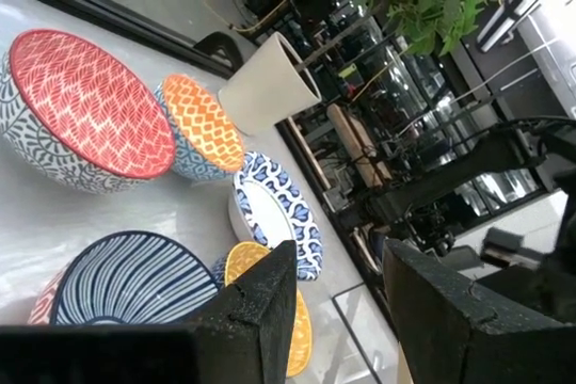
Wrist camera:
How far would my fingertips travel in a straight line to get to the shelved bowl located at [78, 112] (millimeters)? around 276 mm
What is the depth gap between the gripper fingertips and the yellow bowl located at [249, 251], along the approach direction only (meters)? around 0.182 m
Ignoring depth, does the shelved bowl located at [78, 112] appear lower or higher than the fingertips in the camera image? higher
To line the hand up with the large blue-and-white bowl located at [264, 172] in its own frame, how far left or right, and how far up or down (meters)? 0.075 m left, then 0.083 m down
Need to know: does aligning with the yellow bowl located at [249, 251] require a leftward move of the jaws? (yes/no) yes
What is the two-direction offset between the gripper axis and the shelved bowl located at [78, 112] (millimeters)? 199 mm left, then 23 mm up
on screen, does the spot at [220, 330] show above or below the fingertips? below
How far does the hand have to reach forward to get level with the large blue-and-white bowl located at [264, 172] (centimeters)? around 37.9 cm
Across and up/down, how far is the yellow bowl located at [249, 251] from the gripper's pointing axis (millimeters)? 65 mm left, then 100 mm down
